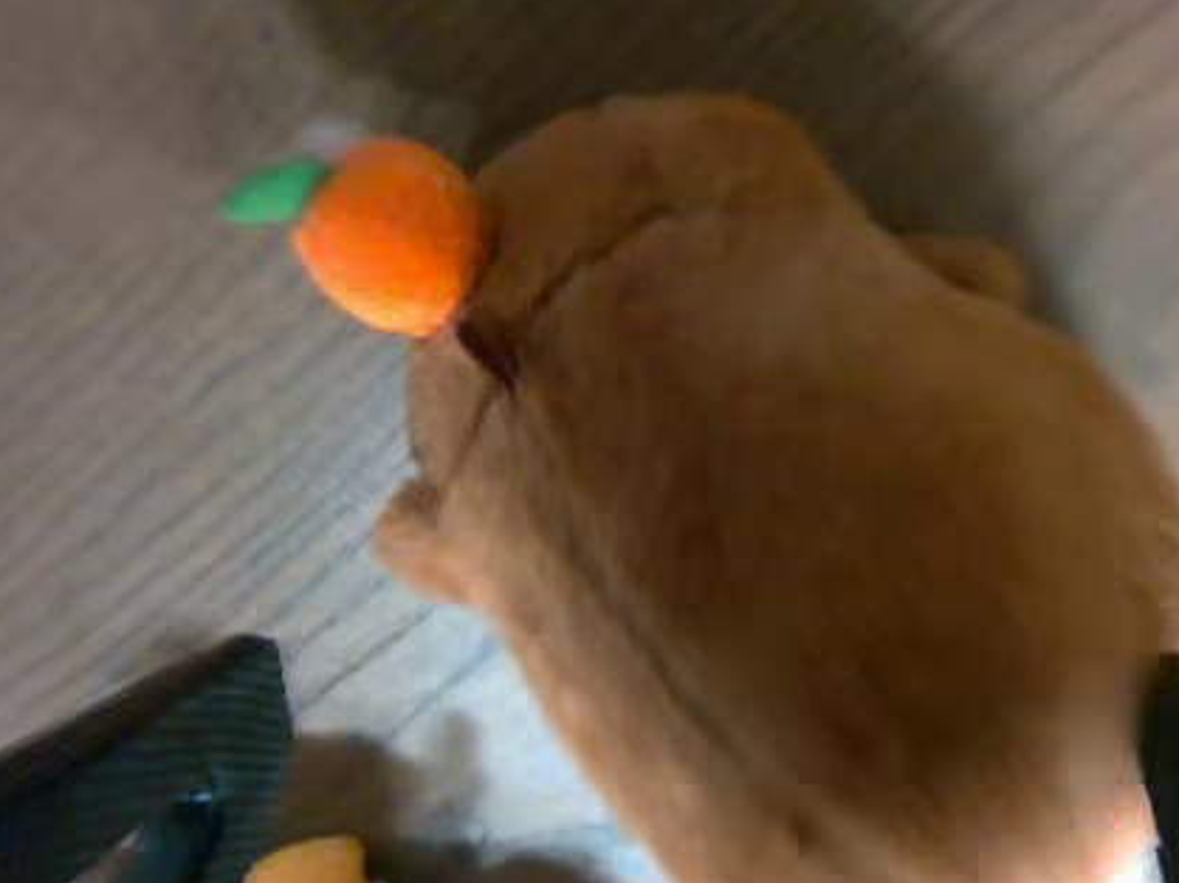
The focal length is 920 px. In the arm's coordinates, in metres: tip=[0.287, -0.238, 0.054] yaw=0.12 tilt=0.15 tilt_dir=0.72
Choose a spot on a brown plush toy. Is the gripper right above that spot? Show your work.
Brown plush toy: at (793, 503)
Going straight down, the gripper lands at: (697, 721)
Gap right in the picture ≈ 0.009 m
Gap up in the picture ≈ 0.025 m
Picture right, in the arm's axes = (cos(yaw), sin(yaw)) = (cos(0.12), sin(0.12)) = (0.993, 0.120)
Picture up, in the arm's axes = (-sin(yaw), cos(yaw)) = (-0.120, 0.993)
Move = gap right × picture right + gap up × picture up = 0.009 × (0.993, 0.120) + 0.025 × (-0.120, 0.993) = (0.006, 0.026) m
New position = tip + move = (0.287, -0.238) + (0.006, 0.026) = (0.293, -0.212) m
Length of the move = √(0.006² + 0.026²) = 0.027 m
Lined up (within 0.02 m)? 0.027 ≥ 0.02, so no
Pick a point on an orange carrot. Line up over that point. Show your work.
Orange carrot: at (390, 232)
Going straight down, the gripper lands at: (697, 721)
Gap right in the picture ≈ -0.029 m
Gap up in the picture ≈ 0.048 m
Picture right, in the arm's axes = (cos(yaw), sin(yaw)) = (cos(0.12), sin(0.12)) = (0.993, 0.120)
Picture up, in the arm's axes = (-sin(yaw), cos(yaw)) = (-0.120, 0.993)
Move = gap right × picture right + gap up × picture up = -0.029 × (0.993, 0.120) + 0.048 × (-0.120, 0.993) = (-0.035, 0.044) m
New position = tip + move = (0.287, -0.238) + (-0.035, 0.044) = (0.252, -0.194) m
Length of the move = √((-0.035)² + 0.044²) = 0.056 m
Already lined up (within 0.02 m)? 0.056 ≥ 0.02, so no
